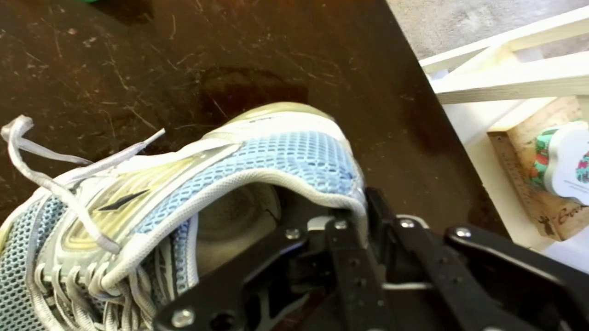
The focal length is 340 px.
- Does the point at x=68, y=21 lie beyond 42 cm of the camera? True or false?
= false
- Does the point at x=563, y=186 lie beyond 25 cm of the camera? True or false?
= true
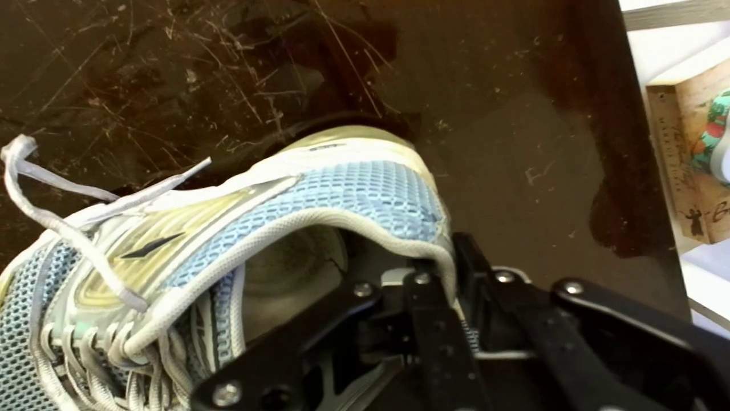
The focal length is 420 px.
- Does the point at x=635, y=130 lie beyond 50 cm of the camera? True or false?
= false
- Does the point at x=590, y=133 lie beyond 20 cm of the camera? True or false?
= true
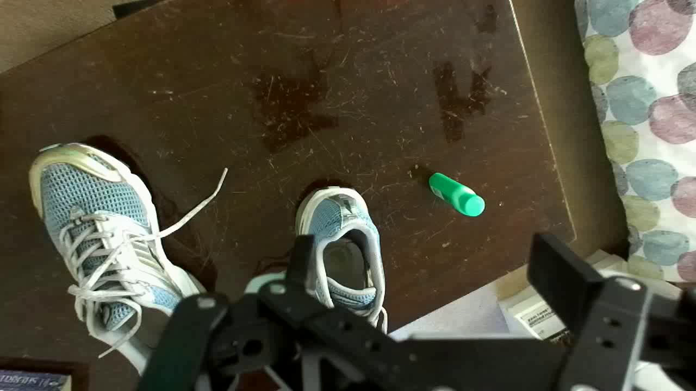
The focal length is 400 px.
- Does the point at x=3, y=290 lie beyond 30 cm of the camera? True or false?
= true
- Does the point at x=586, y=291 lie beyond 30 cm of the camera? True or false?
= false
